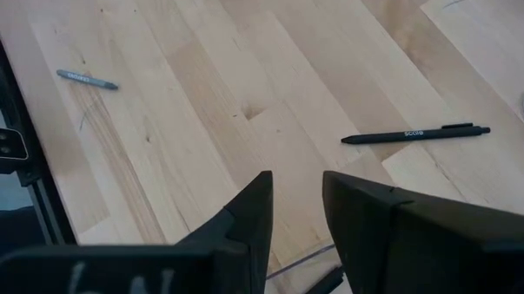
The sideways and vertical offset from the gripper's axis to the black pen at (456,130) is 168 mm right and 38 mm down.
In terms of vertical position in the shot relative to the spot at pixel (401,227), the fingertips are further up.
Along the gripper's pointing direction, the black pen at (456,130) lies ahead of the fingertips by 173 mm.
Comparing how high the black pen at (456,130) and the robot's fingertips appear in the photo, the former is higher.
